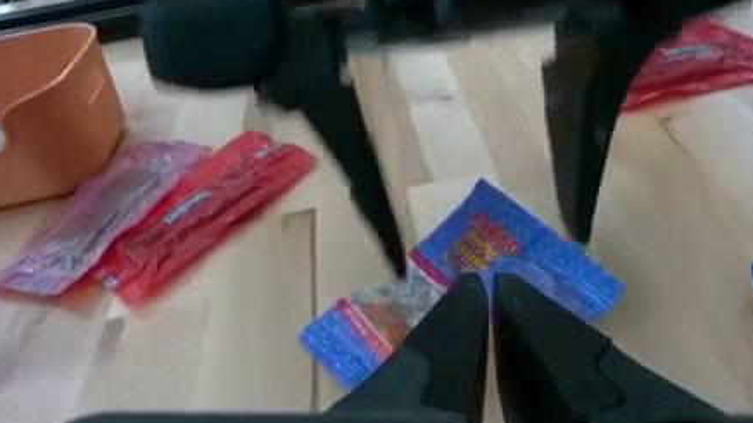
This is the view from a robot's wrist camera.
Query: What is the lateral distance, with direction, from the gripper tips to the red wrapper at [244, 176] in m?
Result: 0.107m left.
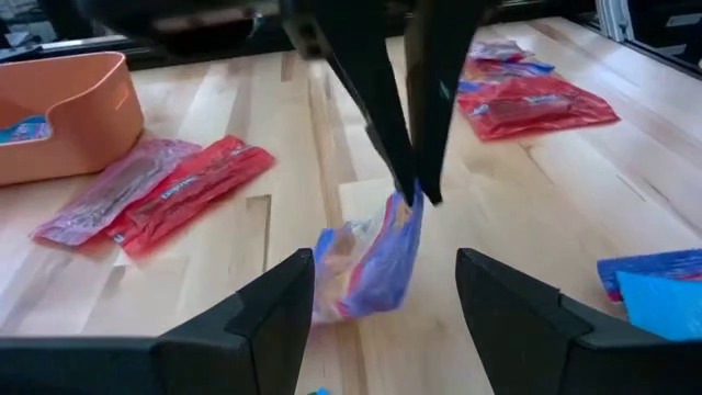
Query: What is the lateral distance, with direction, from the gripper tips to the red wrapper at [215, 170] in m?
Result: 0.106m left.
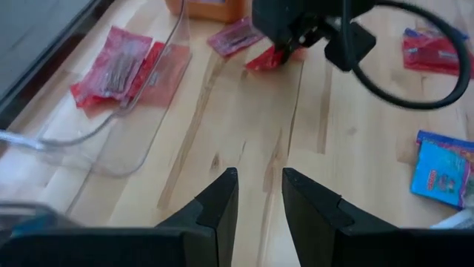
Query: What is the lateral distance, with direction, from the gripper tips to the packet at [443, 167] in m?
Result: 0.220m right.
